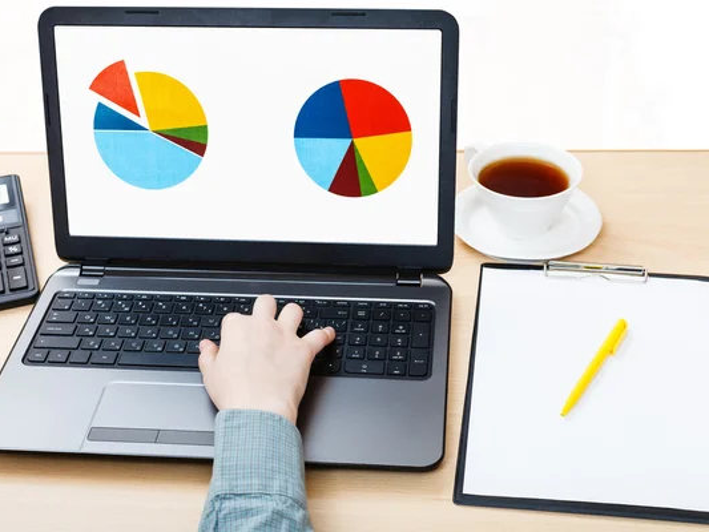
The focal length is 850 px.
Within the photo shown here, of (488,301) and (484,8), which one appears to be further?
(484,8)

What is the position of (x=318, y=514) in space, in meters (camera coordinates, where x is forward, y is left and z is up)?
(0.69, 0.03, -0.20)

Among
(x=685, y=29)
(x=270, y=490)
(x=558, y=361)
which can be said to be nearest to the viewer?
(x=270, y=490)

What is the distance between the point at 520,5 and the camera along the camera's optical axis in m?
2.24

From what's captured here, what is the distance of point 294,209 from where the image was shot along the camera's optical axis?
2.89ft

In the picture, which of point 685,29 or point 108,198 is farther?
point 685,29

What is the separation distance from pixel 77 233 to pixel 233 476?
1.20 ft

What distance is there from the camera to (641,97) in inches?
80.5

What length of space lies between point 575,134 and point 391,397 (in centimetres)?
135

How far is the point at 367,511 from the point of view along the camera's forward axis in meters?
0.69

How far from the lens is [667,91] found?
6.71 ft

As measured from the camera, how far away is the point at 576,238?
943mm

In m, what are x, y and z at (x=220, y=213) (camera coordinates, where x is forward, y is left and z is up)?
(0.89, 0.14, 0.05)

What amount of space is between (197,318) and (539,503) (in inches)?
14.8

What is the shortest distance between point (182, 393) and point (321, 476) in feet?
0.51

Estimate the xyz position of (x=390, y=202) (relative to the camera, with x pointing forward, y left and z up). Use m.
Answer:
(0.87, -0.04, 0.06)

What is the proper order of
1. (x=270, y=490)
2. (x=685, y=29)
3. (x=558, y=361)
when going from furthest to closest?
(x=685, y=29) > (x=558, y=361) > (x=270, y=490)

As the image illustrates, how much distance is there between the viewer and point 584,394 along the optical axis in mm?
764

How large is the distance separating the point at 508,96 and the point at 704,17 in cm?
60

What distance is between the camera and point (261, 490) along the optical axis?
675 millimetres

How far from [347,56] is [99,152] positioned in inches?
11.0

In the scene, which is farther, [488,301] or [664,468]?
[488,301]

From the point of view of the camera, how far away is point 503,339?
0.83 metres
